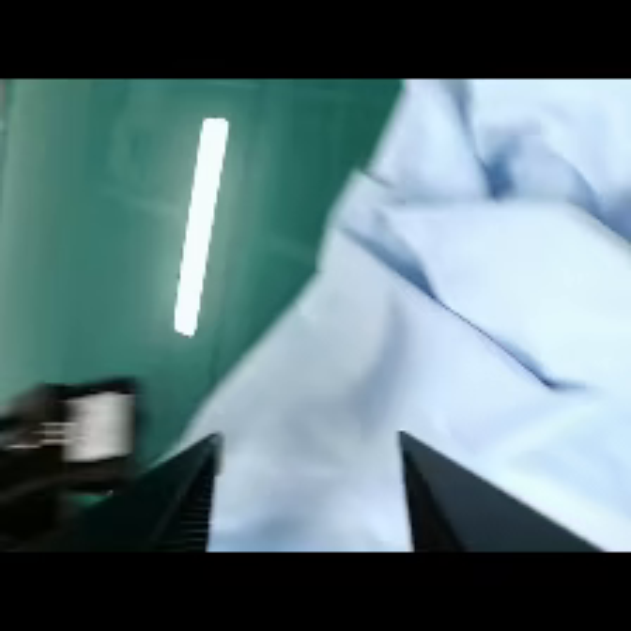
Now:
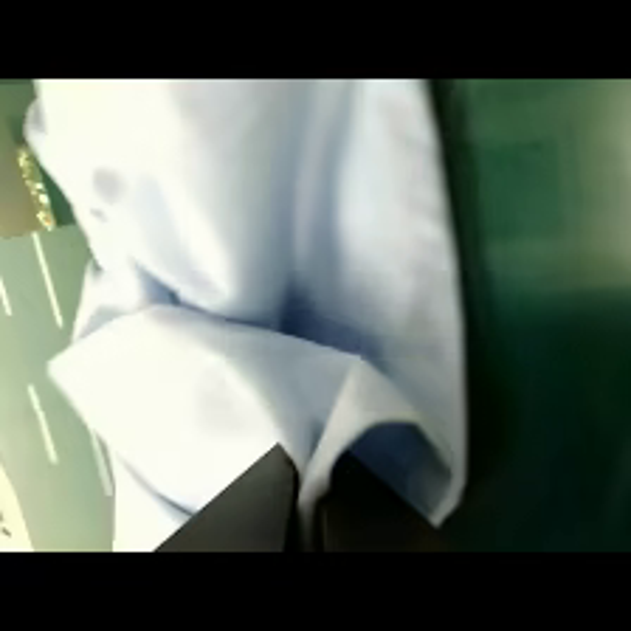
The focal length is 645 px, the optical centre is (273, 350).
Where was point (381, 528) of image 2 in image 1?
on the gripper
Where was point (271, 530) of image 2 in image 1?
on the gripper
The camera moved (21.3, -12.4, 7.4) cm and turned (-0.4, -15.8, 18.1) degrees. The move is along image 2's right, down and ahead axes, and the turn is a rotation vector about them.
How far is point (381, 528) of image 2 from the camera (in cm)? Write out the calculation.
Match in image 1: it moves with the camera, so can't triangulate
Depth ≈ 11.1 cm
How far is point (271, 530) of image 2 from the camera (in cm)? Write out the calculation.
Match in image 1: it moves with the camera, so can't triangulate
Depth ≈ 11.4 cm
